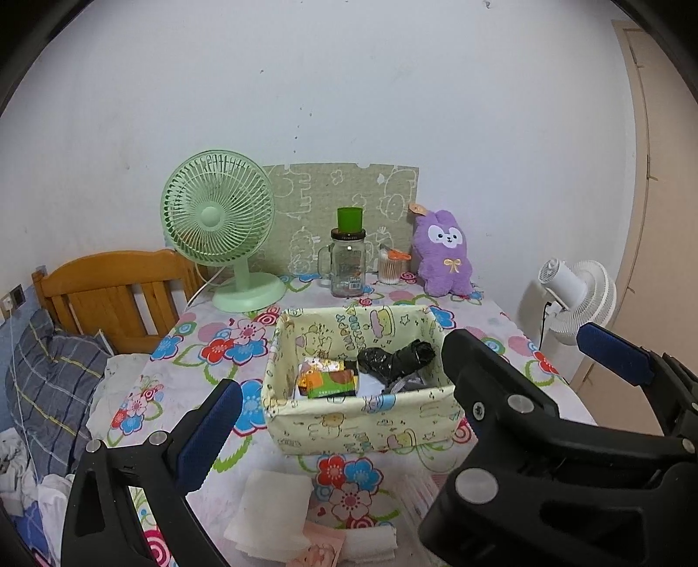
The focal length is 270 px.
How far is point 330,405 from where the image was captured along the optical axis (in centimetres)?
20.8

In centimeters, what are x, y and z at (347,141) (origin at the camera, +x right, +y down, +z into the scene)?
(-1.2, -38.6, 55.0)

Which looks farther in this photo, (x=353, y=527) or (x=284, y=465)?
(x=284, y=465)

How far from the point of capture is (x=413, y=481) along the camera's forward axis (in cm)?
23.0

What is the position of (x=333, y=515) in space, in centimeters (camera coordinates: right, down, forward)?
(-1.7, 20.1, 19.8)

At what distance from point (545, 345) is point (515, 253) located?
0.554 meters

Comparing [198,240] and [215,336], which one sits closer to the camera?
[198,240]

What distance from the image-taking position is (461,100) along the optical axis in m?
0.503

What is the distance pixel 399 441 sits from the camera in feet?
0.835

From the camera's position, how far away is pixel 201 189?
36.0 centimetres

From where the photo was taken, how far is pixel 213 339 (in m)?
0.439

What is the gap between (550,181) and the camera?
61.8 cm

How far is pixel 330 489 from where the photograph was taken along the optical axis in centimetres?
22.4

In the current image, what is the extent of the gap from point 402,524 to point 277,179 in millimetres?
680

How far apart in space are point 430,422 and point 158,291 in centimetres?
76.8

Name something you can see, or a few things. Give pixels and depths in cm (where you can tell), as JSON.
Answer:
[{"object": "orange-green packet", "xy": [330, 380], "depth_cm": 29.3}, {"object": "cotton-swab jar", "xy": [389, 267], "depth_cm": 62.6}, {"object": "green desk fan", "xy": [220, 227], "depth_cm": 39.7}, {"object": "purple plush bunny", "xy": [443, 253], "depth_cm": 57.8}, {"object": "pale yellow fabric basket", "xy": [362, 425], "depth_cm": 23.1}, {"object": "wooden headboard", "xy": [109, 288]}]

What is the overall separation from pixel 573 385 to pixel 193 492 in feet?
5.288
